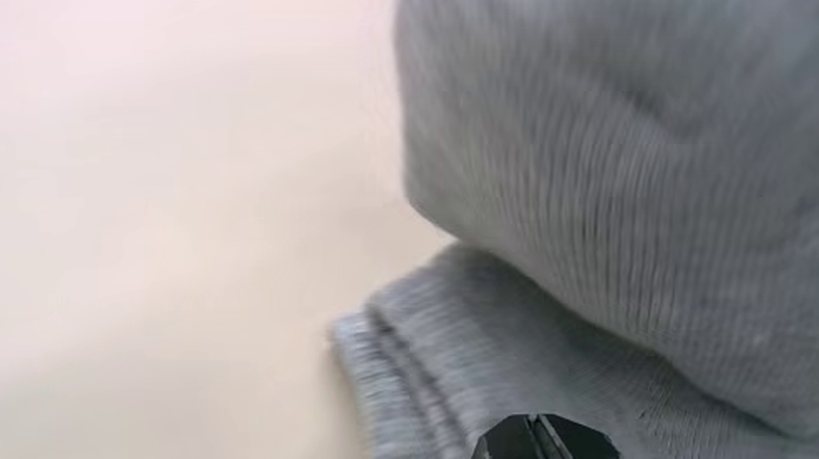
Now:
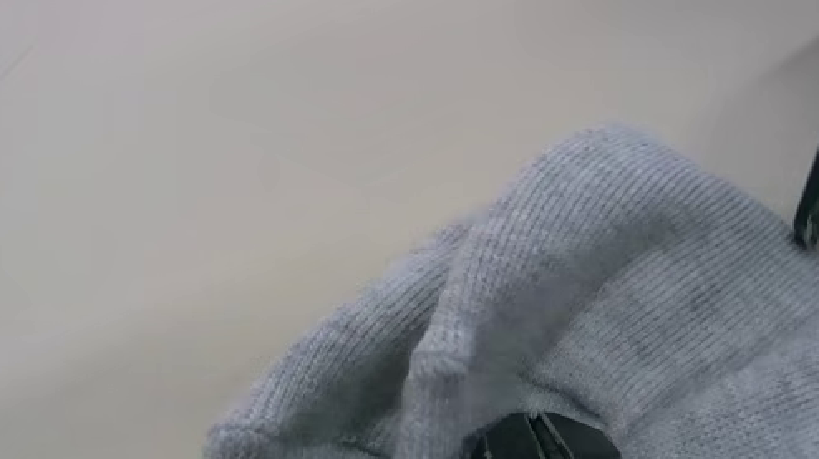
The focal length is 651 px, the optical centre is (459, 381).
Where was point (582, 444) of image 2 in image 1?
on the gripper
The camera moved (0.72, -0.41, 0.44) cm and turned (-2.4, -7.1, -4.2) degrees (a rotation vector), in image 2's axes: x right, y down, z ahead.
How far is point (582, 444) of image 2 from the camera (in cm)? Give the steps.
In image 1: it moves with the camera, so can't triangulate
Depth ≈ 7.4 cm
